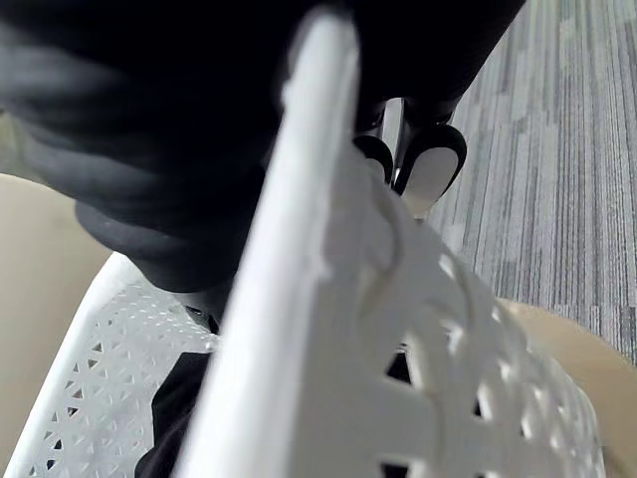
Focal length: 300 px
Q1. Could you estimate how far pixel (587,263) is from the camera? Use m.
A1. Roughly 0.596 m.

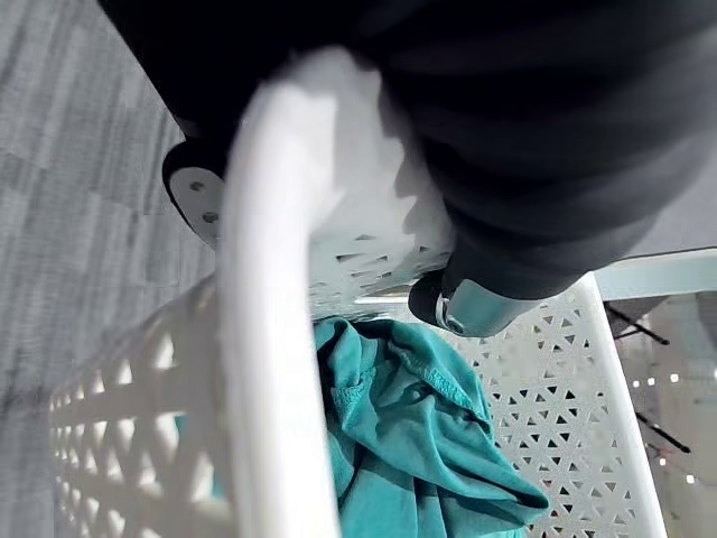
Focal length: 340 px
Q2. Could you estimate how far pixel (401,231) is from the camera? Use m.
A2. Roughly 0.079 m.

